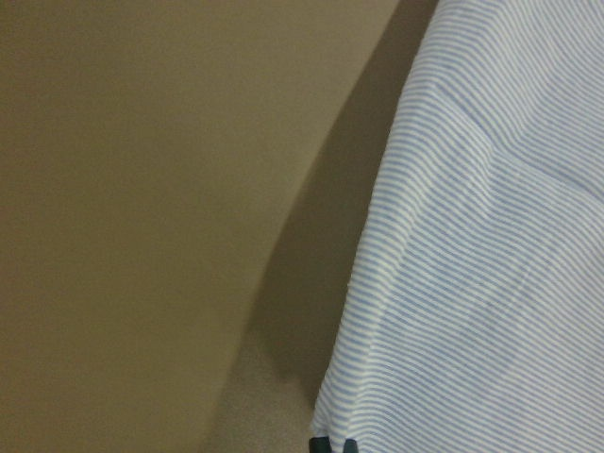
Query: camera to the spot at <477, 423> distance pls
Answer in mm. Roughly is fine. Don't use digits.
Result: one hundred seventy-eight millimetres
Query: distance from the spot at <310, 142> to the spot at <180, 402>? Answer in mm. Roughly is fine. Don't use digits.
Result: one hundred twelve millimetres
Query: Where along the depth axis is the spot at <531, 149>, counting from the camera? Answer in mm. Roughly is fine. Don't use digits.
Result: one hundred eighty-two millimetres
